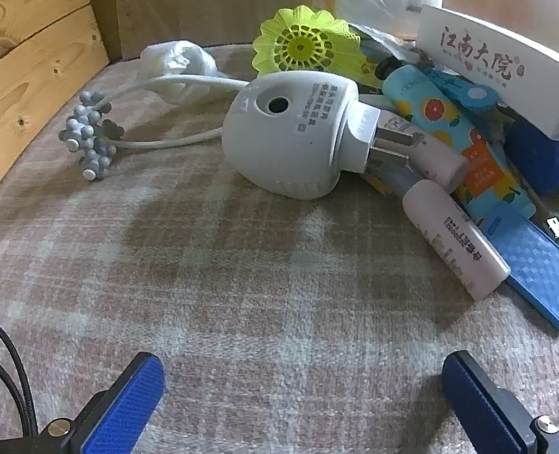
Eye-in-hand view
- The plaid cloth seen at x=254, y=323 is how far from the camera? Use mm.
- approx. 114 millimetres
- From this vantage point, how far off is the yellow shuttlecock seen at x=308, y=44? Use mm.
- approx. 160 millimetres
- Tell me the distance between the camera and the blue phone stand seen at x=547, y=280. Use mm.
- approx. 107 millimetres
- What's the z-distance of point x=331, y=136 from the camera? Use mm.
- approx. 113 millimetres
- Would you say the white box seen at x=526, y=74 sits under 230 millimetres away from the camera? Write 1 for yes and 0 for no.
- 1
